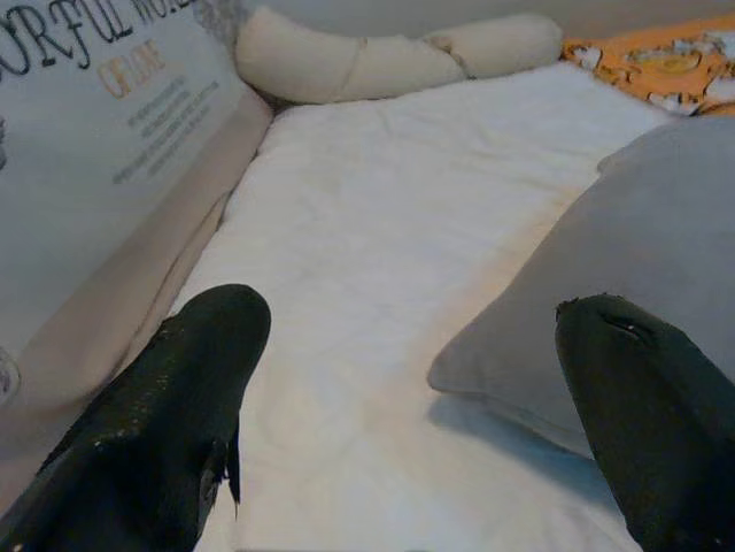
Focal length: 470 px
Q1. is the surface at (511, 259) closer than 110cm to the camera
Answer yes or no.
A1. Yes

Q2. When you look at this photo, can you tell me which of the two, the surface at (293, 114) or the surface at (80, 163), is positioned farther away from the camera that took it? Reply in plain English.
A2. I'd go with the surface at (293, 114).

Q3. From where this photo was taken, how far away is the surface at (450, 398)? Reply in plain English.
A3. Its depth is about 37.5cm.

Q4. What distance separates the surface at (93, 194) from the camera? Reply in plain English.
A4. About 50.4cm.

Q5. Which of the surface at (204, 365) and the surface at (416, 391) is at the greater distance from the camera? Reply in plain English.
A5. The surface at (416, 391) is the more distant one.

